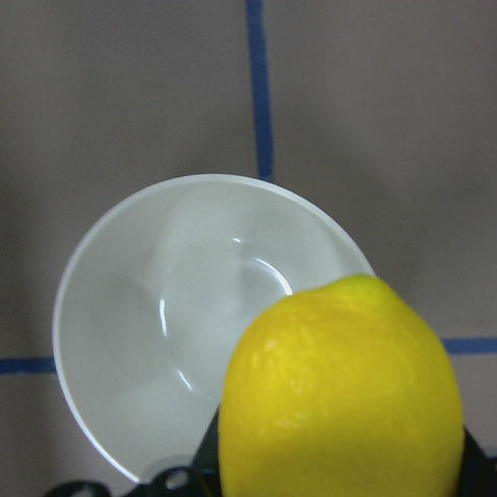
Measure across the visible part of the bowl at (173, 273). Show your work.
Actual size ≈ 14.4 cm
Edge pixels: (74, 414), (288, 191)
Size in pixels = √((288 - 74)² + (414 - 191)²) = 309 px
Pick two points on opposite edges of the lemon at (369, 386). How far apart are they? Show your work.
Actual size ≈ 6.1 cm
Edge pixels: (225, 386), (457, 386)
Size in pixels = 457 - 225 = 232 px
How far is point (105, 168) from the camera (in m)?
0.281
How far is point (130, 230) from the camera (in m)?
0.225
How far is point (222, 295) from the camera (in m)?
0.277
